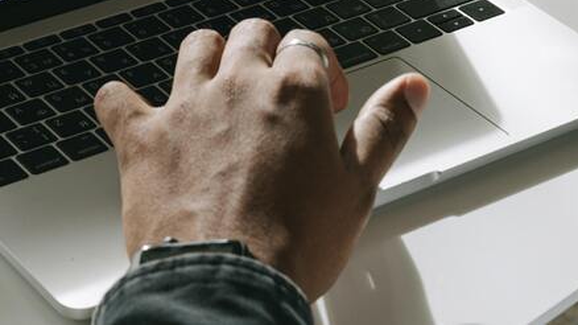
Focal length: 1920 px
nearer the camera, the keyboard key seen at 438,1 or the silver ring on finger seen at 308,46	the silver ring on finger
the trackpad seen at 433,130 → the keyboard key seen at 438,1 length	10.8 centimeters
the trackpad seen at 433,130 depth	84.0 centimeters
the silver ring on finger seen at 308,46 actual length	2.0 centimeters
